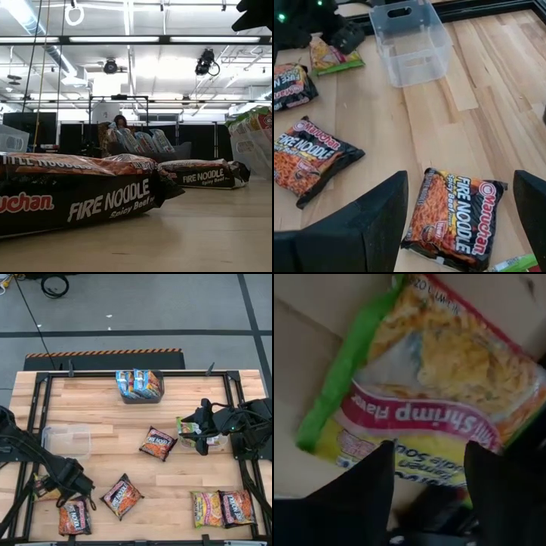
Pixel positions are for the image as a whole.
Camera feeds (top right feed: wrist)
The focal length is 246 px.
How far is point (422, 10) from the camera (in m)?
0.591
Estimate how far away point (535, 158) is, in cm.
40.3
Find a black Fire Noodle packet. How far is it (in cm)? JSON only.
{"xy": [454, 215], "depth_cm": 31.7}
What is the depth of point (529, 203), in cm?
9.1
